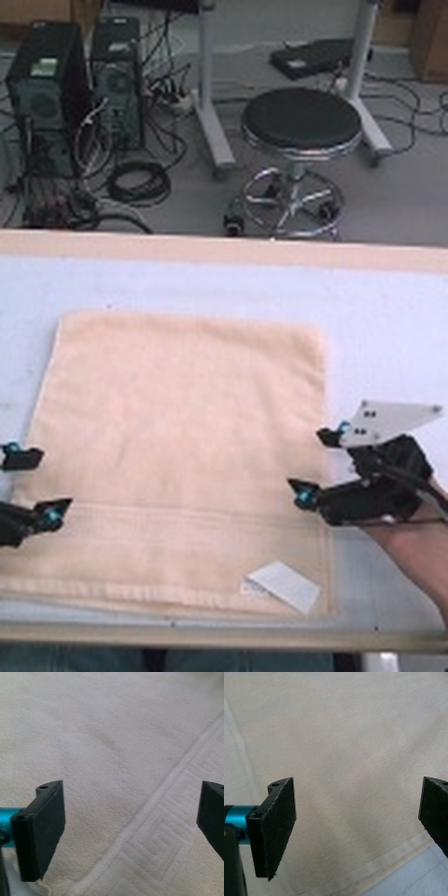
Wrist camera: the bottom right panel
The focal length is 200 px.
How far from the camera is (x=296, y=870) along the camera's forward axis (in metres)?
0.132

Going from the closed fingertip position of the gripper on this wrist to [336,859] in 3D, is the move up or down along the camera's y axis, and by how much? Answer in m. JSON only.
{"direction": "down", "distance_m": 0.044}

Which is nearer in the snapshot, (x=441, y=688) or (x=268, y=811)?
(x=268, y=811)

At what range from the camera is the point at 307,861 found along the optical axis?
13.6 cm

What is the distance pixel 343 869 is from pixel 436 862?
0.064 m

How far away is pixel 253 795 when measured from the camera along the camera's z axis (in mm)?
163

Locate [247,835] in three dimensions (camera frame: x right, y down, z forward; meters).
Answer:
(-0.031, 0.018, 0.072)

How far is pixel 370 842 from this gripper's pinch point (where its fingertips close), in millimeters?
49

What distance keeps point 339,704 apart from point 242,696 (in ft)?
0.374

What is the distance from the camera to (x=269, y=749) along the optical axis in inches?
7.52

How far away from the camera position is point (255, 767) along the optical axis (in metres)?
0.179

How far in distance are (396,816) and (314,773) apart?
7.6 centimetres

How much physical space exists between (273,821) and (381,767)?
12.4 centimetres

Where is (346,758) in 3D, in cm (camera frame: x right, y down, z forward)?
(1.0, -2.3, 18.5)

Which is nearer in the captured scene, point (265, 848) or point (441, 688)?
point (265, 848)

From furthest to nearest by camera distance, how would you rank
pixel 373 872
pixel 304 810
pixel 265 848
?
pixel 304 810 → pixel 373 872 → pixel 265 848

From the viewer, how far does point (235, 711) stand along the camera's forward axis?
0.221m

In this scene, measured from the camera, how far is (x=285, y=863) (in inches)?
5.30

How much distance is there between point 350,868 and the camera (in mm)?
133

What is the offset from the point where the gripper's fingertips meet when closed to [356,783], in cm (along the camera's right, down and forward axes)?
(0.8, -0.7, 5.8)

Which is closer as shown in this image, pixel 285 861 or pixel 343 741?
pixel 285 861

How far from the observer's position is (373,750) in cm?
19.1

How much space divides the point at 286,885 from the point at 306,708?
0.175 meters

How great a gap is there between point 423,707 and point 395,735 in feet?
0.193

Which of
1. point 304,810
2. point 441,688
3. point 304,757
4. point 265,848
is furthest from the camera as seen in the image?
point 441,688

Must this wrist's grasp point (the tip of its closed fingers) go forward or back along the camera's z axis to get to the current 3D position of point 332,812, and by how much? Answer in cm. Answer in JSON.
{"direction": "forward", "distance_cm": 4.3}

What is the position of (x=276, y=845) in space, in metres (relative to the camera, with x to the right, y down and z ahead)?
(-0.023, 0.024, 0.078)
